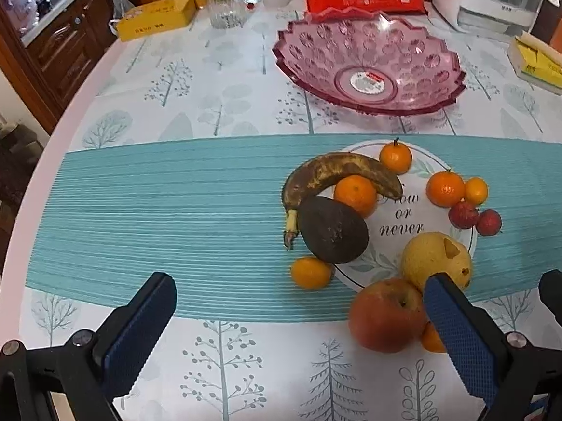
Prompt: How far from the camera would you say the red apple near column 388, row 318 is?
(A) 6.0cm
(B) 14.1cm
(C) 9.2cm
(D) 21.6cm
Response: D

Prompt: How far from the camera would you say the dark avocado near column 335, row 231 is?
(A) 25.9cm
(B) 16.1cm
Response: A

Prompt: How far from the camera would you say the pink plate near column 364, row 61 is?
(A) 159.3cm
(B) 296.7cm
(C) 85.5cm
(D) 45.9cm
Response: D

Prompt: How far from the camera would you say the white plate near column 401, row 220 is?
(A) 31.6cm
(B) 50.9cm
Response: A

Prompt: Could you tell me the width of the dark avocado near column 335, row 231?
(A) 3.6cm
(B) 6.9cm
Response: B

